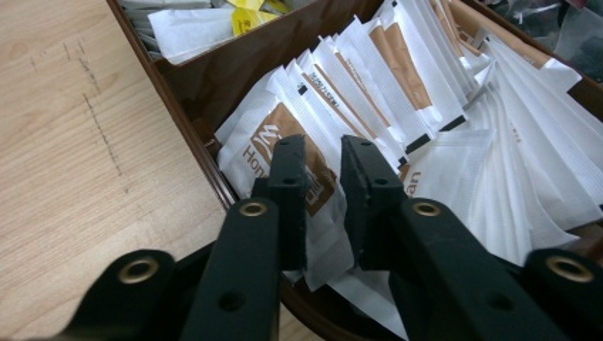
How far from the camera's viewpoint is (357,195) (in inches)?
3.22

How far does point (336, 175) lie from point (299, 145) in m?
0.01

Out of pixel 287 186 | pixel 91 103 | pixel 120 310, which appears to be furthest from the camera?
pixel 91 103

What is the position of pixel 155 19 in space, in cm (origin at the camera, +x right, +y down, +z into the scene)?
(-6.2, -6.5, 13.0)

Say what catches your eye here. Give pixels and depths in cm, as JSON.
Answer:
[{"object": "white-and-brown sachet", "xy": [320, 181], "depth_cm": 10.0}]

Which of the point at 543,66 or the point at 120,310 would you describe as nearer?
the point at 120,310

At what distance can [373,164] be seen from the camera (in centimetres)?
8.5

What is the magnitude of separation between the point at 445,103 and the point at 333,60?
49 millimetres

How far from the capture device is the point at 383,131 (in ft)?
0.38

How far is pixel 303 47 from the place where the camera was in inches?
5.48

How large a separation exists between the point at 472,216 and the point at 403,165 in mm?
28

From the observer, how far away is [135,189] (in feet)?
0.50

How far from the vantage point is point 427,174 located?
4.12 inches

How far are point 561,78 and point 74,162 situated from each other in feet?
0.71

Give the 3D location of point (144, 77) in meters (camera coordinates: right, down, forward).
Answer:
(-0.094, -0.056, 0.183)

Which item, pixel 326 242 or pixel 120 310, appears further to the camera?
pixel 326 242

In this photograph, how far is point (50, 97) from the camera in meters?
0.18

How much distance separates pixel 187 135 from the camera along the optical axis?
0.09 meters
